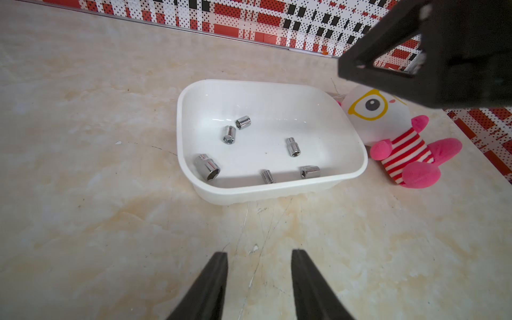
[request] The small chrome socket at (207, 167): how far in front of the fingers, along the direction the hand points?
A: 13.7 cm
B: 8.8 cm
[reply] A
[request] how far is the hand from the plush doll at (377, 112) at the finger tips
A: 14.3 cm
B: 9.7 cm
C: 31.0 cm
D: 21.0 cm
[reply] C
[request] Left or right of the claw is the small chrome socket at (207, 167)?
A: right
B: left
[reply] B
